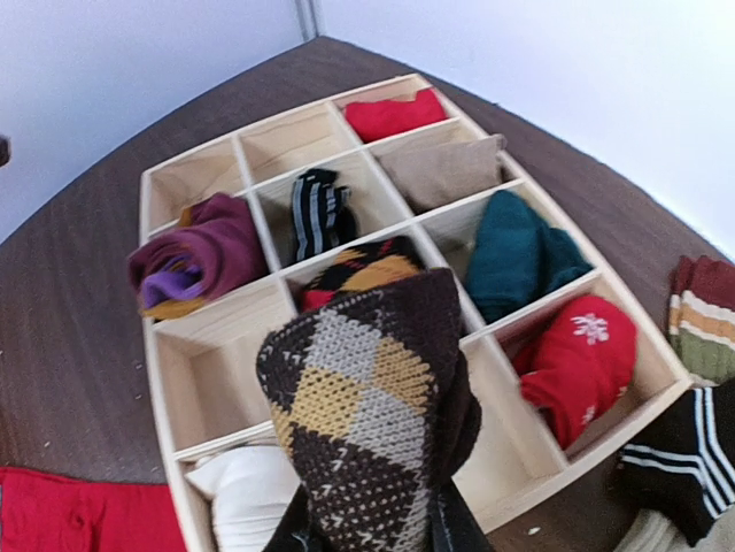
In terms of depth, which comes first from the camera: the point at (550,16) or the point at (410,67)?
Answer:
the point at (550,16)
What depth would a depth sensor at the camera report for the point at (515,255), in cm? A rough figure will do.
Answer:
22 cm
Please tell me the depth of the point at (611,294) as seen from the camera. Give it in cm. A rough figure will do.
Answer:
20 cm
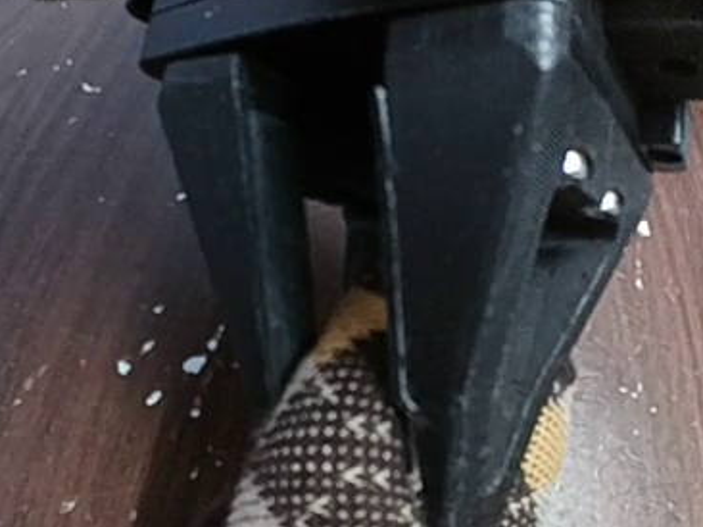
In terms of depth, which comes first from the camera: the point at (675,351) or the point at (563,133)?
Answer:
the point at (563,133)
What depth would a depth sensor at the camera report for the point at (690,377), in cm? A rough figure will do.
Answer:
16 cm
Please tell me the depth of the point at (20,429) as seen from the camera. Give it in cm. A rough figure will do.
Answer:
12 cm
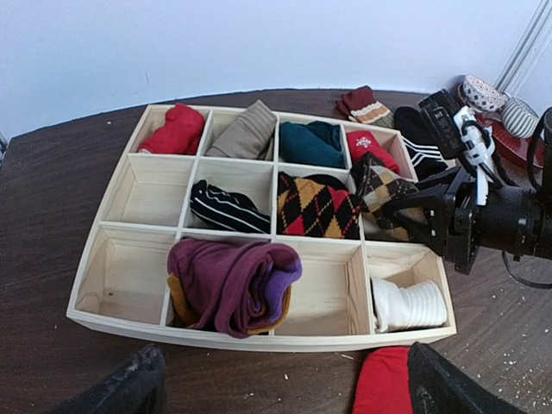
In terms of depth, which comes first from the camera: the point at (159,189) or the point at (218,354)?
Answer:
the point at (218,354)
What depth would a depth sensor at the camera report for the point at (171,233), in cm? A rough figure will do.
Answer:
25 cm
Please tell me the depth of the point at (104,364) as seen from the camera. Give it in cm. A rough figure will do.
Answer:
21 cm
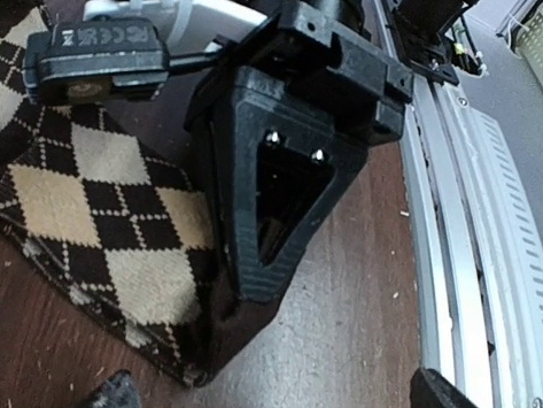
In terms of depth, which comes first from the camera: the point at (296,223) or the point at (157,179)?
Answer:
the point at (296,223)
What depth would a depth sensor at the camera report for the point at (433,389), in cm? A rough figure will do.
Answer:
8 cm
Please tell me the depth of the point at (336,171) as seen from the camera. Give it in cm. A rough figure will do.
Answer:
15 cm
